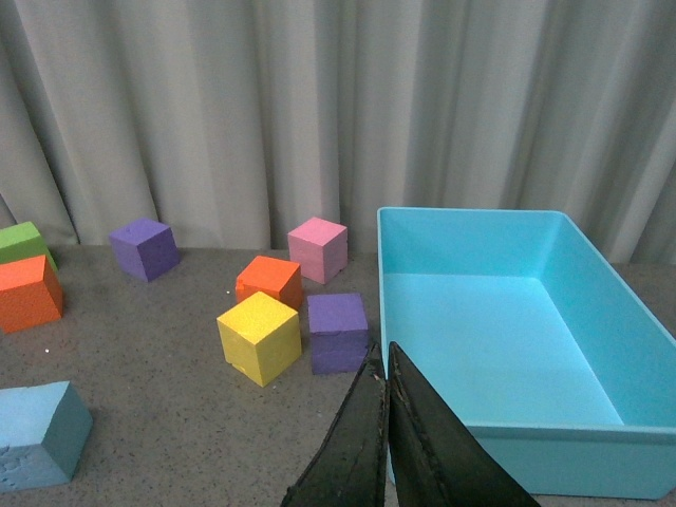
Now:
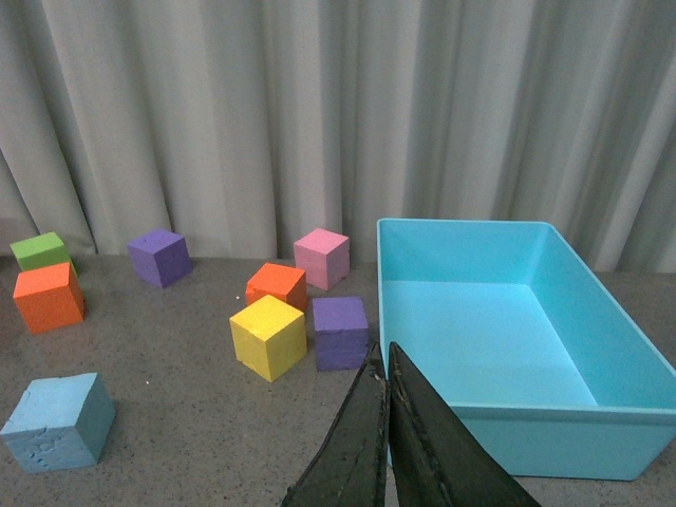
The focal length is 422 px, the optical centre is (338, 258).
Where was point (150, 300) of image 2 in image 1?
[134, 295]
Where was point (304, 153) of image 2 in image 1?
[299, 136]
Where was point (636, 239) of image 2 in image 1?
[652, 228]
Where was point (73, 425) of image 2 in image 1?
[39, 442]
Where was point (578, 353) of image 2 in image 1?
[594, 354]
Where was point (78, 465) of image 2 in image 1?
[49, 483]
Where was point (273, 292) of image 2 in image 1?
[264, 288]
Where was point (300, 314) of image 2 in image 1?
[294, 313]
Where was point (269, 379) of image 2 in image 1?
[261, 384]
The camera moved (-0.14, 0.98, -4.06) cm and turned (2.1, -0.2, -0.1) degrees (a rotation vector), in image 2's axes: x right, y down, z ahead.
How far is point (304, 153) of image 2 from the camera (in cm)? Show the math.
Match in image 1: (299, 136)
Lens distortion: small
Corrected for the turn = (299, 136) rotated by (-2.1, 0.2, 0.1) degrees = (301, 153)
Parallax in x = 301 - 304 = -3 px, too small to triangulate
Depth ≈ 62.2 cm
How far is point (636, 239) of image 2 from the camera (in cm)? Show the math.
Match in image 1: (652, 228)
Lens distortion: small
Corrected for the turn = (652, 228) rotated by (-2.1, 0.2, 0.1) degrees = (654, 244)
Parallax in x = 654 - 636 = 18 px
Pixels from centre = 654 - 338 = 316 px
Depth = (focal length * move right - pixels from centre * move ahead) / parallax = (422 * (-0.14) - 316 * (-4.06)) / 18 = (-59.08 - (-1282.96)) / 18 = 1223.88 / 18 = 68.0 cm
